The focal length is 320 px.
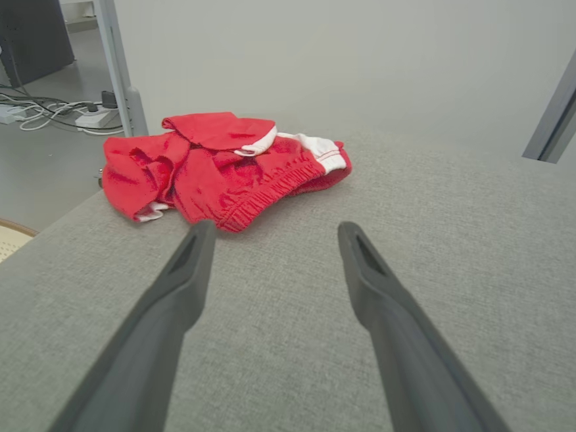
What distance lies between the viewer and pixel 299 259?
0.746ft

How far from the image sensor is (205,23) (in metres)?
0.723

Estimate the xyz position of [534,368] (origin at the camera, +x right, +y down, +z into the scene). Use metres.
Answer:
(0.131, 0.081, 0.169)

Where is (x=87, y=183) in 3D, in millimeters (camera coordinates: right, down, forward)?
(-678, -112, 1071)

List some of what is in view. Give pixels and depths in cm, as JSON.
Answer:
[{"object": "garment", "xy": [221, 165], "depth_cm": 28.3}, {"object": "floor", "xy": [41, 170], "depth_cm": 113.9}]

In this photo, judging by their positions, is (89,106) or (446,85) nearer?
(446,85)

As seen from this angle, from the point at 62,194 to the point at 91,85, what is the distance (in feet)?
3.128

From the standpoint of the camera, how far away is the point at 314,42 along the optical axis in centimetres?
65.9

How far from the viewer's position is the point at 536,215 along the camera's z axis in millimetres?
272

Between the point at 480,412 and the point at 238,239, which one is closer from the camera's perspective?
the point at 480,412

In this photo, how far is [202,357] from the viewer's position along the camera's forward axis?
0.571ft

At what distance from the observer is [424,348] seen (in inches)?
2.52

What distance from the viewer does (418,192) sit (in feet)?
0.965

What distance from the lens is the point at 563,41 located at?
1.673 feet

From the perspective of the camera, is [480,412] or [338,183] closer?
[480,412]

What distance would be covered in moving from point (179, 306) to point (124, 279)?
0.547 feet

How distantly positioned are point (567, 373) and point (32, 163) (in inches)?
59.88

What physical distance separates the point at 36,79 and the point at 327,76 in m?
1.945
